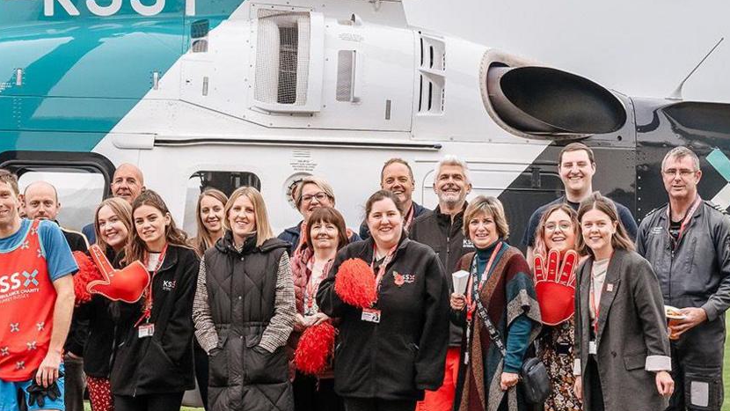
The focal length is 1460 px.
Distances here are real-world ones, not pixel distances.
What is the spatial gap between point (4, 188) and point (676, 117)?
4.96 meters

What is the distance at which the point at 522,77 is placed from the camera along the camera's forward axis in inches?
373

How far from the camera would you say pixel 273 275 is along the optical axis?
7029 mm

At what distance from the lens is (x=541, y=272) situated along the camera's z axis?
7140mm

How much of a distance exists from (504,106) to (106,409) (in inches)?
134

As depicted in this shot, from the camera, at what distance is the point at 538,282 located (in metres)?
7.13

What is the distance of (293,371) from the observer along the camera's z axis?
24.0 ft

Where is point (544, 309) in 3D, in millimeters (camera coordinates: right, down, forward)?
(845, 493, 7109)

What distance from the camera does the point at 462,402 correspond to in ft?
24.3

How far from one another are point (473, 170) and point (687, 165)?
65.2 inches

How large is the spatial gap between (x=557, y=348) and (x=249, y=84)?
277cm

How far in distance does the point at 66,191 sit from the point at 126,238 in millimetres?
1791

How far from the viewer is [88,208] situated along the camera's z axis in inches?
347

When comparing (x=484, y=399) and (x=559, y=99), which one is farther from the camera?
(x=559, y=99)

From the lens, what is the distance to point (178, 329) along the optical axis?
23.0ft

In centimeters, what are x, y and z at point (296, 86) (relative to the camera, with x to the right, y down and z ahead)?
(-42, -73, 898)

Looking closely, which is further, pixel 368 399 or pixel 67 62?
pixel 67 62

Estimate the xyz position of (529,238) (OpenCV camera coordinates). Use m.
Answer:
(0.88, 0.18, 8.04)

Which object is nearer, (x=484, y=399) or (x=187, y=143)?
(x=484, y=399)

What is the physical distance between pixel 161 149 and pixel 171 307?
2.04 m

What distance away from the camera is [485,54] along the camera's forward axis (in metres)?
9.39
